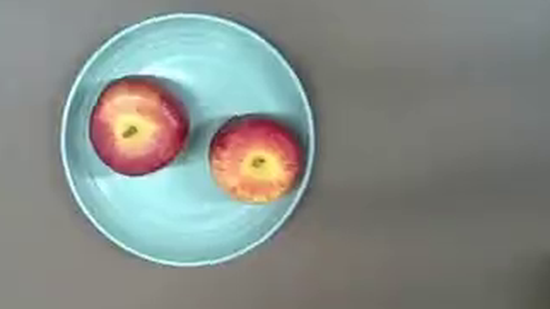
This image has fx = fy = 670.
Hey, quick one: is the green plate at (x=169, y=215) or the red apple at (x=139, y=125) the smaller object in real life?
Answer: the red apple
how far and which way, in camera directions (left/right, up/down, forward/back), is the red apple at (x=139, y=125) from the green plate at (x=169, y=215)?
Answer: left by 0.020 meters; up by 0.064 meters; back by 0.078 meters
